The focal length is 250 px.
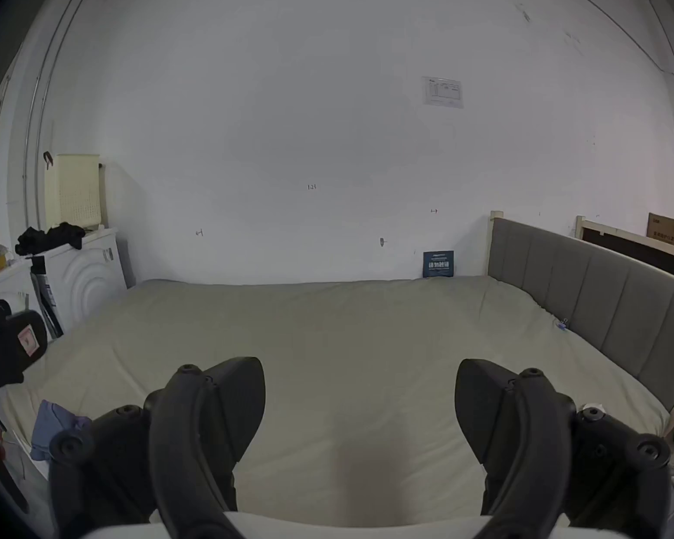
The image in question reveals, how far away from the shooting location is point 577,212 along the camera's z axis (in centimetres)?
110.0

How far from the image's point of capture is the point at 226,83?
95.5 cm

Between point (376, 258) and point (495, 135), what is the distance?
949mm

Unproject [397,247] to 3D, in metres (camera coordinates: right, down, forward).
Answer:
(0.302, -0.108, 1.211)

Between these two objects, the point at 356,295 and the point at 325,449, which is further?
the point at 356,295

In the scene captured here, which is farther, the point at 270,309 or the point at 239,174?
the point at 239,174

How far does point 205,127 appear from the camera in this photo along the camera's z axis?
1031 mm

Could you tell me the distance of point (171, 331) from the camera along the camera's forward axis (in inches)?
29.69

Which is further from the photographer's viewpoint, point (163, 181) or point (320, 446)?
point (163, 181)

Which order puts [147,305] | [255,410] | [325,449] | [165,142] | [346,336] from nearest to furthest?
[255,410] → [325,449] → [346,336] → [147,305] → [165,142]

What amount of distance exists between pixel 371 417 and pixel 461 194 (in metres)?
1.116

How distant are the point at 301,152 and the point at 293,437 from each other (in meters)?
1.103

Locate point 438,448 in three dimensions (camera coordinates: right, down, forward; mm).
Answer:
(178, 343, 360)

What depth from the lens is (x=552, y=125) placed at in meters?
0.933

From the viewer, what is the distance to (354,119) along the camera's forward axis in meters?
1.019

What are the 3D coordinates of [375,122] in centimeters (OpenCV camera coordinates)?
(17.0, -69.6, 102.1)

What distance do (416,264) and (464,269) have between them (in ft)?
0.962

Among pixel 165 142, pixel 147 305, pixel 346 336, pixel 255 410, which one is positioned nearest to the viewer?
pixel 255 410

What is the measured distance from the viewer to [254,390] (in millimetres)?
99

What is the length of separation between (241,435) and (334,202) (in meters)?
1.133

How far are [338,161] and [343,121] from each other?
0.667 feet

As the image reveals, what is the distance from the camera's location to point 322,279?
1.266 metres

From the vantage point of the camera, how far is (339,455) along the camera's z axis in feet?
1.225
